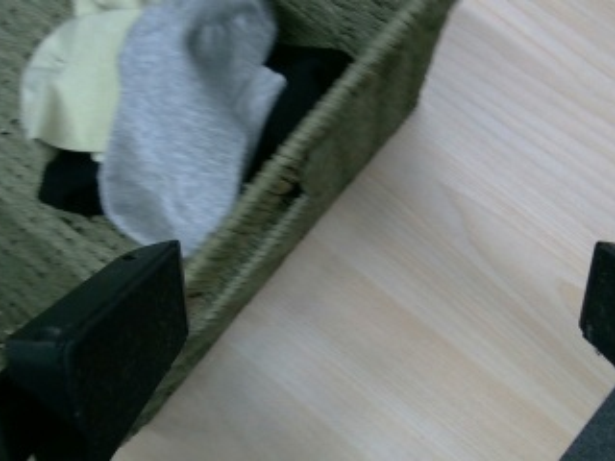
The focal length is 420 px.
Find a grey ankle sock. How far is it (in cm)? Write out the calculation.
Pixel: (202, 89)
Edges: (119, 109), (257, 133)
Span in the image = sqrt((257 - 119)^2 + (133 - 109)^2) = 140 px
True span: about 6.7 cm
Distance = focal length * true span / span in the image = 420 * 6.7 / 140 = 20.1 cm
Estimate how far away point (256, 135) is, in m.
0.202
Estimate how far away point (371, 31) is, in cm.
20.9
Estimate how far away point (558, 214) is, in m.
0.240
